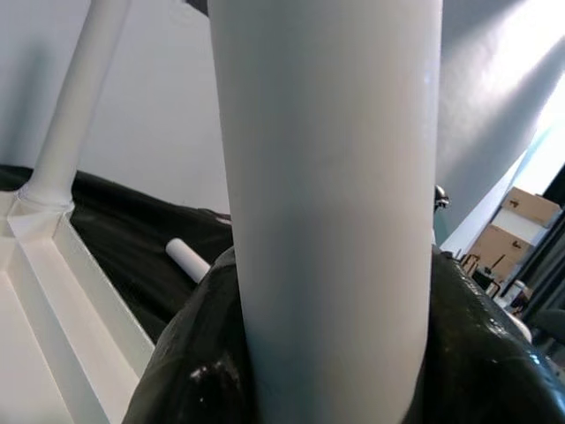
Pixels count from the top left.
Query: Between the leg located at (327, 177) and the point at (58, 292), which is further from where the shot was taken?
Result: point at (58, 292)
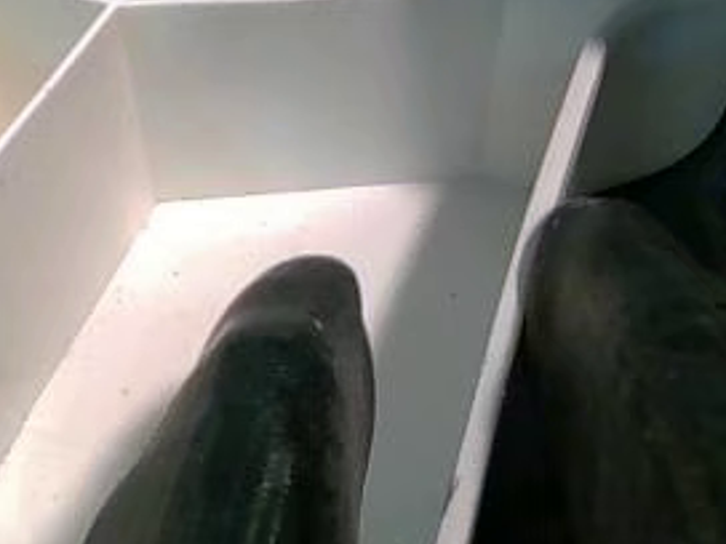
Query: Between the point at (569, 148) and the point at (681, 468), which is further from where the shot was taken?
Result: point at (569, 148)
